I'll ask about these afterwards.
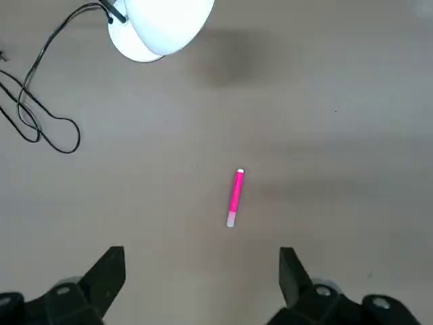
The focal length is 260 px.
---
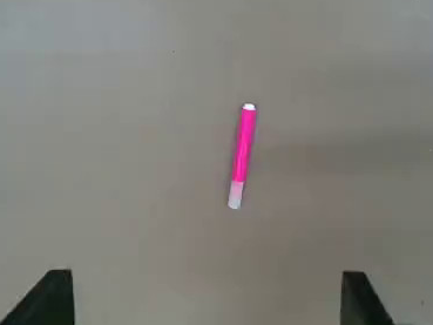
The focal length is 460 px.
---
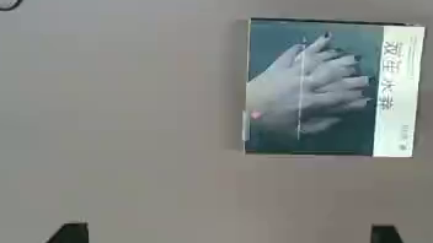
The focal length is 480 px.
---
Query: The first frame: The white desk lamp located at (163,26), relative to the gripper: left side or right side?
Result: left
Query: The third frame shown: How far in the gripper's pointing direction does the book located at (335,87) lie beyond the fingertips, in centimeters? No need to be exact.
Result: 42 centimeters
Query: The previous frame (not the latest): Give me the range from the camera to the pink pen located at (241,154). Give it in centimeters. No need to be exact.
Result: 56 centimeters
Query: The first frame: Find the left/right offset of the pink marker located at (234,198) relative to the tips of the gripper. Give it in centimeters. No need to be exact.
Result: right by 4 centimeters
